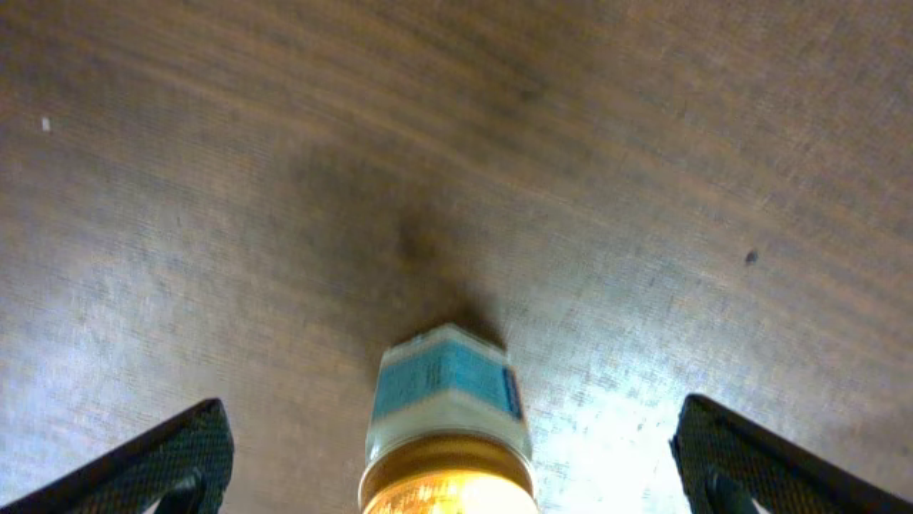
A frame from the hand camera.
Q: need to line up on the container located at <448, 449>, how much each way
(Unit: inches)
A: Shift it 0.0 in left and 0.2 in down.
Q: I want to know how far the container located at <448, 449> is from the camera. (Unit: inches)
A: Depth: 3.8 in.
